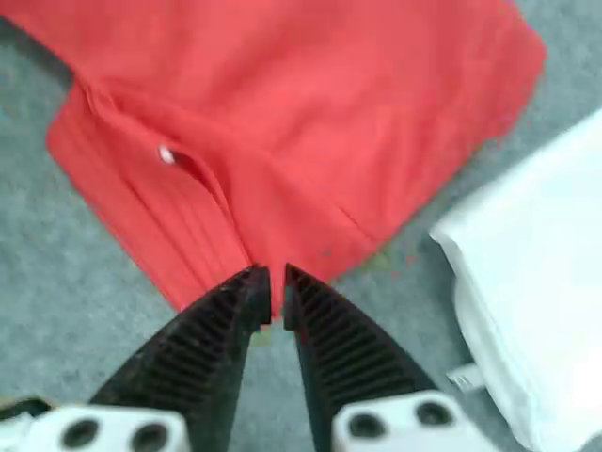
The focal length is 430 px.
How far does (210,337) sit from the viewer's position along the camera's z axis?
100 millimetres

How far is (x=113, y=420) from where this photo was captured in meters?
0.07

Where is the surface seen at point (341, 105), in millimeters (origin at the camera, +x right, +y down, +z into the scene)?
(22, -54, 200)

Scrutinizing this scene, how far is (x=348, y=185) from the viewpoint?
203 millimetres

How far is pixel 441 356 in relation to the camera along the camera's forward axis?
237 mm

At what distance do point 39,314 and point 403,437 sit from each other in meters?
0.18

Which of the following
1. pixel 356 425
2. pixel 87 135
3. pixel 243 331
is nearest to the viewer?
pixel 356 425

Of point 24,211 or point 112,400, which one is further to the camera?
point 24,211

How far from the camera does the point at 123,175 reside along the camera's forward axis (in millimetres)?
186

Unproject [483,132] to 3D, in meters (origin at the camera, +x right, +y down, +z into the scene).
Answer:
(0.096, -0.045, 0.219)

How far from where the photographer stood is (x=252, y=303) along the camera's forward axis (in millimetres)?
121

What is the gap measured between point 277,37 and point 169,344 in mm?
143

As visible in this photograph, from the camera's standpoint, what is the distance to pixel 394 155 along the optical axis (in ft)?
0.68

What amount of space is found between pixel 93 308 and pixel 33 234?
0.134 ft

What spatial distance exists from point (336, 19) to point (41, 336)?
0.635 feet

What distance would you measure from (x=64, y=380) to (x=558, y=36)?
0.30m

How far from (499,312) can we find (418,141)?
91 mm

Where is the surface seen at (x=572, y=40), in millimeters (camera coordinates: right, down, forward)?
(145, -94, 224)

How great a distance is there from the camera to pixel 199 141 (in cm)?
18.8

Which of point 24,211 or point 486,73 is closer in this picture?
point 24,211

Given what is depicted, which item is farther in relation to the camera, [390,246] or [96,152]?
[390,246]

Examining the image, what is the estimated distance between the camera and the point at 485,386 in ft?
0.80

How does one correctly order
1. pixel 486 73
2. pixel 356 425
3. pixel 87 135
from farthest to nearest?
1. pixel 486 73
2. pixel 87 135
3. pixel 356 425
